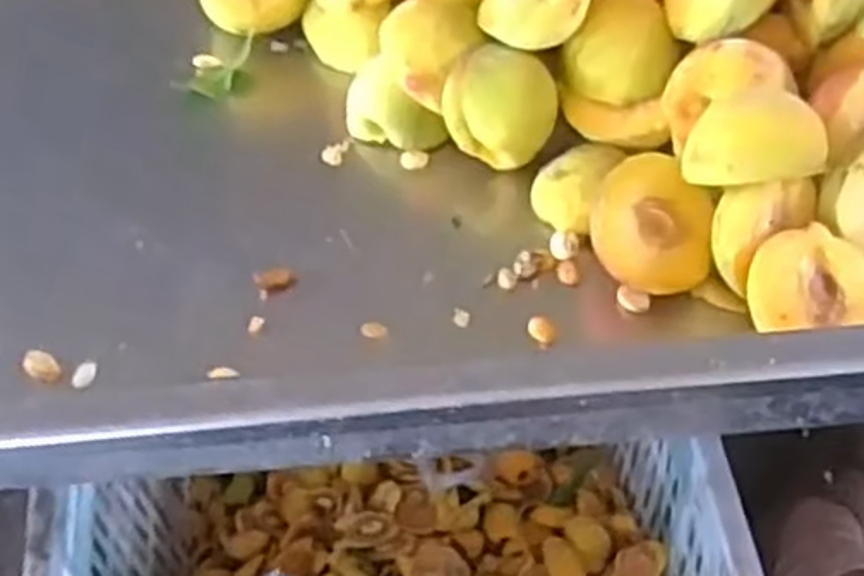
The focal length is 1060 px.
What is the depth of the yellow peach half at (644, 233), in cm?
48.2
